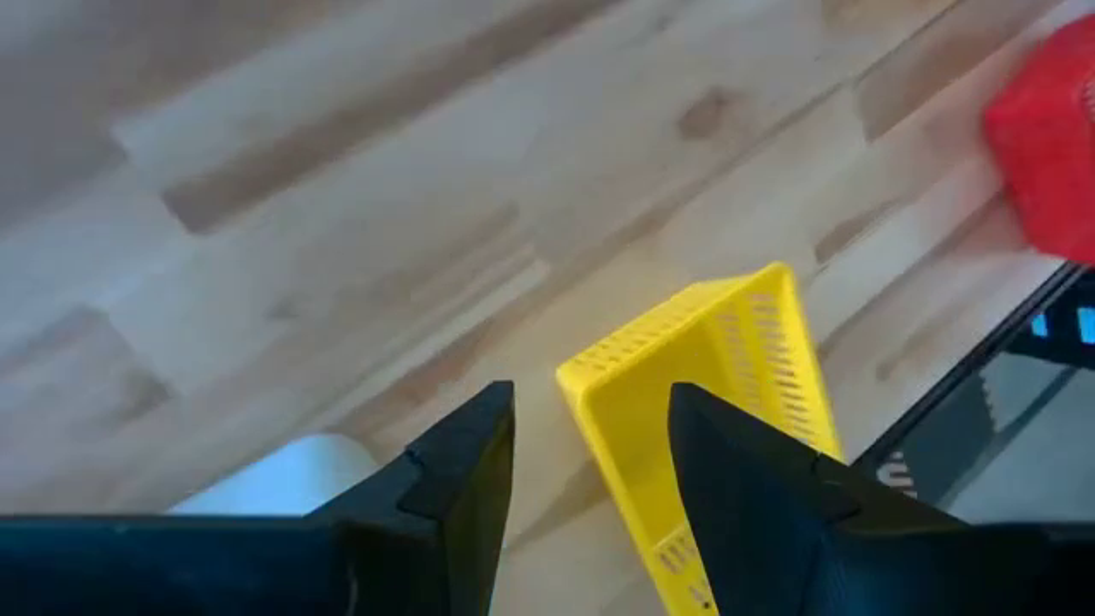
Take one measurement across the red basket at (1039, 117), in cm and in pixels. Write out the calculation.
Physical size ~ 13.5 cm
Edges: (1039, 48), (1039, 248)
Size in pixels = 248 - 48 = 200 px
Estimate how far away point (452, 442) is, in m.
0.08
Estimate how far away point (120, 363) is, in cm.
20.0
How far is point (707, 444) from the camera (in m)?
0.09
